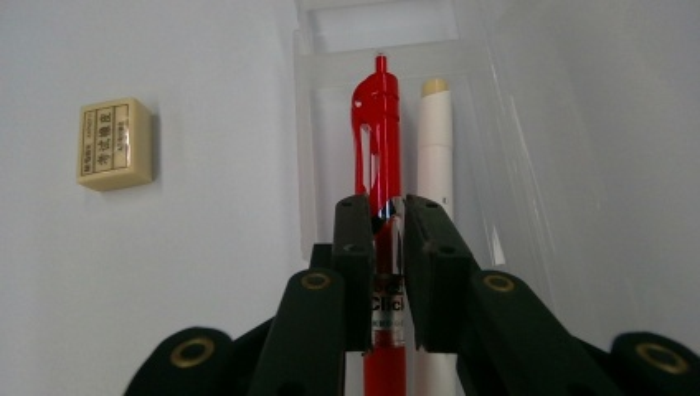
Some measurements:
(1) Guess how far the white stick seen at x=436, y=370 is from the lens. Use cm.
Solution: Depth: 8.8cm.
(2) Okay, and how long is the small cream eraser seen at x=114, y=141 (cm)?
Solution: Estimated 3.4cm.
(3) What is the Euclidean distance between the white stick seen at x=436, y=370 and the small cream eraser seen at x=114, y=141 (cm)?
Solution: approx 13.6cm
